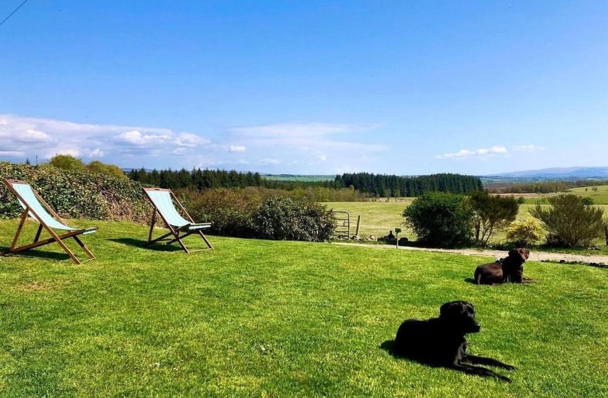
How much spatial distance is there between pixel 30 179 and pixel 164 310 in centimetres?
995

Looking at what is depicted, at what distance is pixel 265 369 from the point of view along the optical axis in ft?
10.5

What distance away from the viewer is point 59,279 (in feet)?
18.4

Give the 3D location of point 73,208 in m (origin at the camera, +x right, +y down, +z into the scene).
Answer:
(-7.07, 0.29, 12.52)

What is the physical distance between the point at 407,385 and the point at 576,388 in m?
1.26

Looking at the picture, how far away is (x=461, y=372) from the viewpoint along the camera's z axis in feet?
10.7

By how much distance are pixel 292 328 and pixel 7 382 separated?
2328 millimetres

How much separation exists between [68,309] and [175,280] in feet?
5.61

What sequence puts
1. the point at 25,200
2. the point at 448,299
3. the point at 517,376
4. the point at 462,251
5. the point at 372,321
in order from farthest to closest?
the point at 462,251
the point at 25,200
the point at 448,299
the point at 372,321
the point at 517,376

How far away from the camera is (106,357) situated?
10.8 ft

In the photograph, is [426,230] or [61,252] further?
[426,230]

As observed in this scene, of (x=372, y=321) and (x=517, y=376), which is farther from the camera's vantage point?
(x=372, y=321)

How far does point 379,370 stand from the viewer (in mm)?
3240

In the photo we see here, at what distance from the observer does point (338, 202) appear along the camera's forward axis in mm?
61844

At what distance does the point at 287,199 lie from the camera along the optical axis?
54.3 feet

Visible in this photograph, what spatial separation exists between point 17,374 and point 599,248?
56.8ft

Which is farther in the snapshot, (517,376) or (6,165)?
(6,165)

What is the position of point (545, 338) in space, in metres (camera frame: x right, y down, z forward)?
(2.45, 1.41, 4.15)

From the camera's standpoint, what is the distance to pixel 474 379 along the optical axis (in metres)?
3.12

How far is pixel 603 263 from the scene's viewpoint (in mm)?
10633

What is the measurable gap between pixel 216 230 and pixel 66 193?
5.73 m

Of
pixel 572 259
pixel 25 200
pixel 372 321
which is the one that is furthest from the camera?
pixel 572 259

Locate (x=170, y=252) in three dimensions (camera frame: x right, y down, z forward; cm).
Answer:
(-272, 109, 834)
